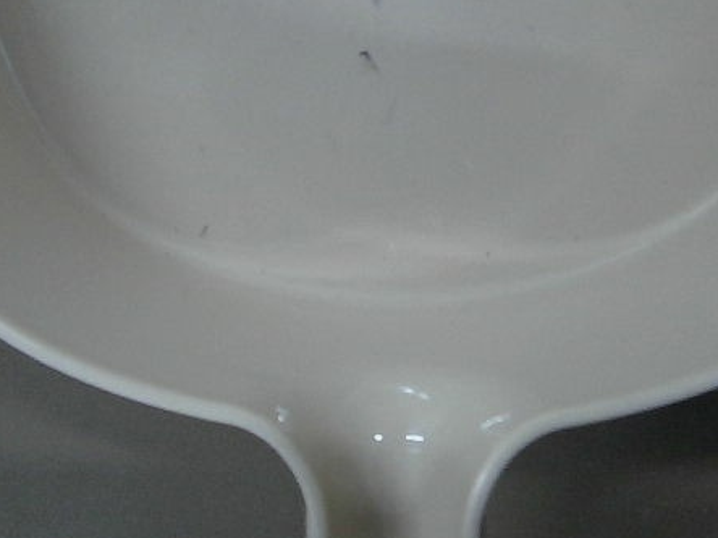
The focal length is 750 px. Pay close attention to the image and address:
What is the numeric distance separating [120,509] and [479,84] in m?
0.144

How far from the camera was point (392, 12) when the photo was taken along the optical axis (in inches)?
7.04

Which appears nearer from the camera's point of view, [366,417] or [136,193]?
[366,417]

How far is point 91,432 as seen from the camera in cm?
19.6

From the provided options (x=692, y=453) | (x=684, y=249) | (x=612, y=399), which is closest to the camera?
(x=612, y=399)

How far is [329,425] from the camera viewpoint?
156mm

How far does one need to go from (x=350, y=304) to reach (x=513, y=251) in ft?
0.135

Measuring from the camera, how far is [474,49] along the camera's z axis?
18.0cm

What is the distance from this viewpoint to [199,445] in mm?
196

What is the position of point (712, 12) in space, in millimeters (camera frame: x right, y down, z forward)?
(80, -58, 177)

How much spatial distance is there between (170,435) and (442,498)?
79mm

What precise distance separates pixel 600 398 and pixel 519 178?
2.27 inches

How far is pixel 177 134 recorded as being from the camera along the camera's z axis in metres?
0.184

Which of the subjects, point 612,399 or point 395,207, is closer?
point 612,399

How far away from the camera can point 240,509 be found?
19.8 cm

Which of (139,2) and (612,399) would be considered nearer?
(612,399)

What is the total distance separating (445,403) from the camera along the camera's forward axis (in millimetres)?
159

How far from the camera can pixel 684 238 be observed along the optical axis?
0.175m

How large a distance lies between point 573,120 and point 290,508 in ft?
0.398

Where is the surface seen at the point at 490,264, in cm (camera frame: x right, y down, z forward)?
(3.1, -0.1, 18.1)

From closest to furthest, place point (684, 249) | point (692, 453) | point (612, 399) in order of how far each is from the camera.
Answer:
point (612, 399)
point (684, 249)
point (692, 453)

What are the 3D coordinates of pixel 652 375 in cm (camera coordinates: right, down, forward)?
(5.9, 2.1, 15.2)

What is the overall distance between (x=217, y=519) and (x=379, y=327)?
74mm
